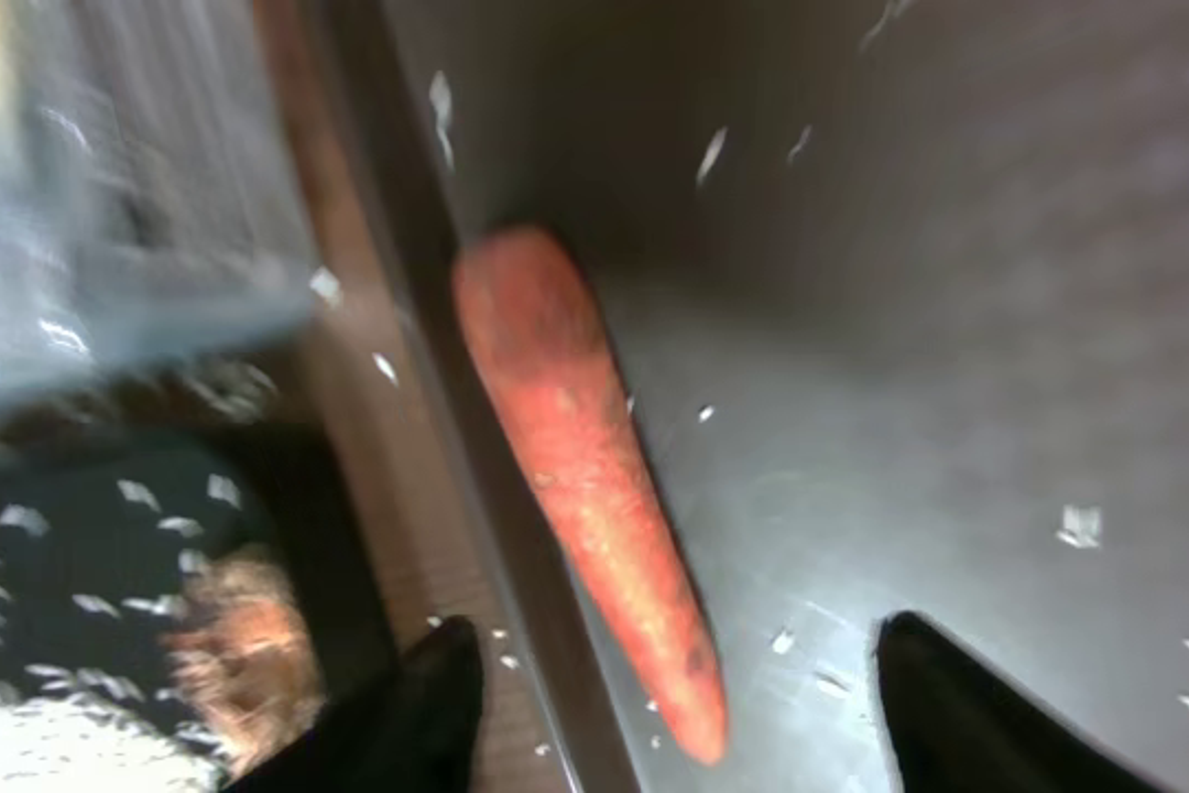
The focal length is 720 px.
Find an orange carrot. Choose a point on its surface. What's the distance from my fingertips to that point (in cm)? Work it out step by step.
Where the fingertips would meet: at (673, 650), depth ~ 9.5 cm
Orange carrot: at (531, 322), depth ~ 14.3 cm
Ahead = object depth - fingertip depth = 14.3 - 9.5 = 4.8 cm
Right of the fingertips ~ -2.9 cm
Down from the fingertips ~ -4.9 cm
Total distance = sqrt(ahead**2 + right**2 + down**2) = sqrt(4.8**2 + (-2.9)**2 + (-4.9)**2) = 7.4 cm
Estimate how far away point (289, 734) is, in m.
0.167
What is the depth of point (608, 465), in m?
0.152
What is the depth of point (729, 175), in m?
0.162
